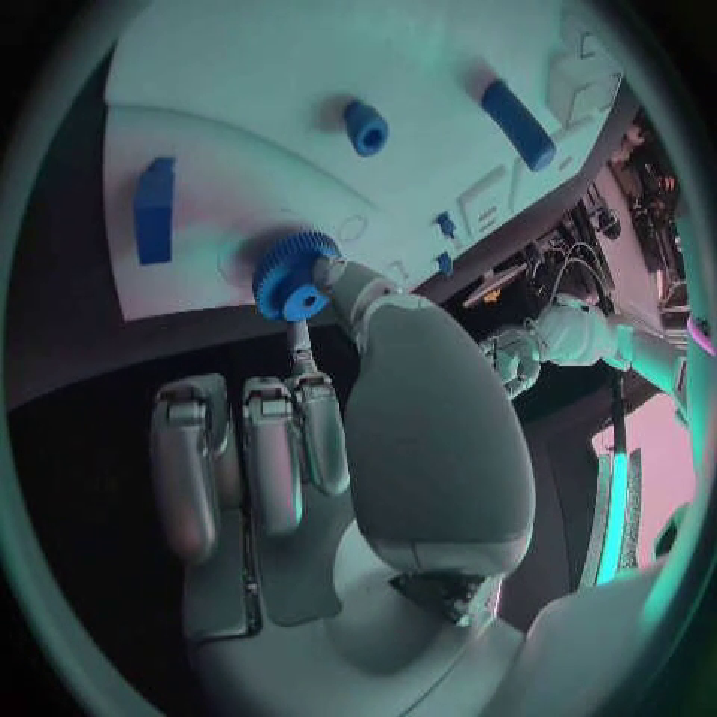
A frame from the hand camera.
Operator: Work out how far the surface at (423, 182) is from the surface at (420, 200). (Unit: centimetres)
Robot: About 1.9 cm apart.
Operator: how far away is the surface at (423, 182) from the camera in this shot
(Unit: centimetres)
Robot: 11.9 cm from the camera.
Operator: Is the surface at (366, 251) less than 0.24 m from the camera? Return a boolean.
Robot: True
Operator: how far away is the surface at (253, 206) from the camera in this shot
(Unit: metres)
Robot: 0.084 m, roughly.
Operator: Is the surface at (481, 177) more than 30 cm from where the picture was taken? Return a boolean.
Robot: False
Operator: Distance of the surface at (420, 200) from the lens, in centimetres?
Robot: Around 13.7 cm.
